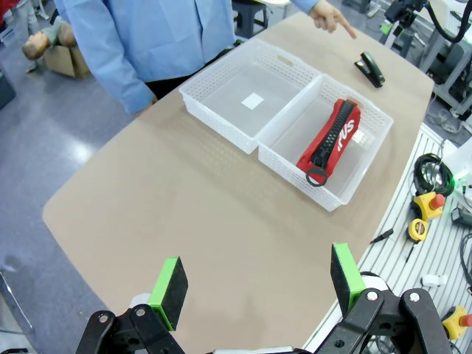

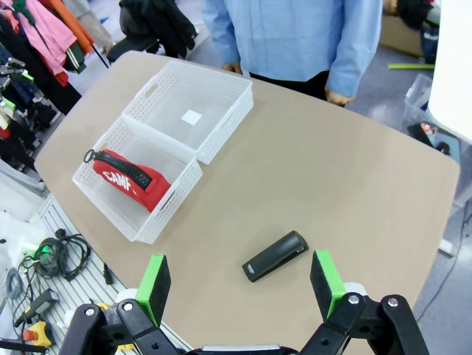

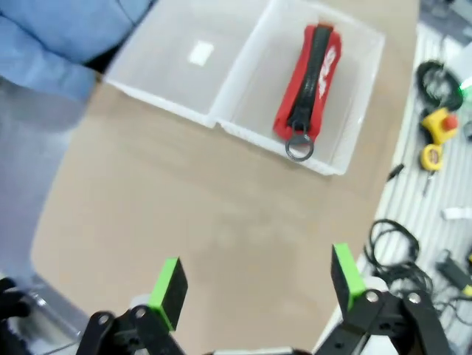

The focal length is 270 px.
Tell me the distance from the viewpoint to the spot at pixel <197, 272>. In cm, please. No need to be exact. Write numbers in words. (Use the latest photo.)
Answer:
forty-three centimetres
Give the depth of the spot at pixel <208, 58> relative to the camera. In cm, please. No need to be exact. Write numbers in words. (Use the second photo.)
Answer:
two hundred twenty-seven centimetres
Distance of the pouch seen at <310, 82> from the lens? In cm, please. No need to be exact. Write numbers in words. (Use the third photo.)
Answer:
thirty-six centimetres
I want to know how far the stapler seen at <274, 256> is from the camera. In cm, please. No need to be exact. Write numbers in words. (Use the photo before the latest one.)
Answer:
forty-three centimetres
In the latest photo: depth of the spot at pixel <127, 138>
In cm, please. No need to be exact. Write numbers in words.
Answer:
forty-seven centimetres
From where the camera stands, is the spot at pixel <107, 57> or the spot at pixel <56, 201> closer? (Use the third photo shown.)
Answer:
the spot at pixel <56, 201>
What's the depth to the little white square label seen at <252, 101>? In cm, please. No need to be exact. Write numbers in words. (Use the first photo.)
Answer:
sixty-six centimetres
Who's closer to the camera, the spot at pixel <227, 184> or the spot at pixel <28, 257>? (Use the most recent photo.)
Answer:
the spot at pixel <227, 184>
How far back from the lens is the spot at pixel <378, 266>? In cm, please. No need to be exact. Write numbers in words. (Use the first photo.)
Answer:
sixty-two centimetres
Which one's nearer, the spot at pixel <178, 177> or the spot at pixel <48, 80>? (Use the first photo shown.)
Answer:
the spot at pixel <178, 177>
